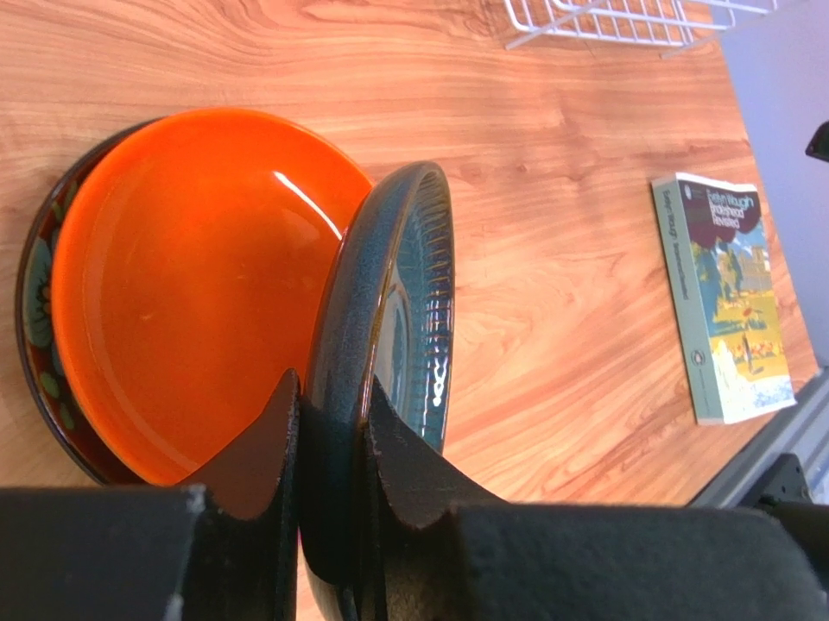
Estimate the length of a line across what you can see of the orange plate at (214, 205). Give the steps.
True size: about 13.4 cm
Opposite edges: (125, 463), (251, 111)
Size in the image = sqrt((251 - 125)^2 + (463 - 111)^2) = 374 px
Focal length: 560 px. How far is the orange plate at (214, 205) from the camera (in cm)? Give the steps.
Depth = focal length * true size / size in the image = 560 * 13.4 / 374 = 20.1 cm
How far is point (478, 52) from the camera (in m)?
0.356
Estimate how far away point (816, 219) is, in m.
0.591
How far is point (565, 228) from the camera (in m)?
0.375
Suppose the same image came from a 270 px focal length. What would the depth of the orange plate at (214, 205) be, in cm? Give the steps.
Depth = focal length * true size / size in the image = 270 * 13.4 / 374 = 9.7 cm
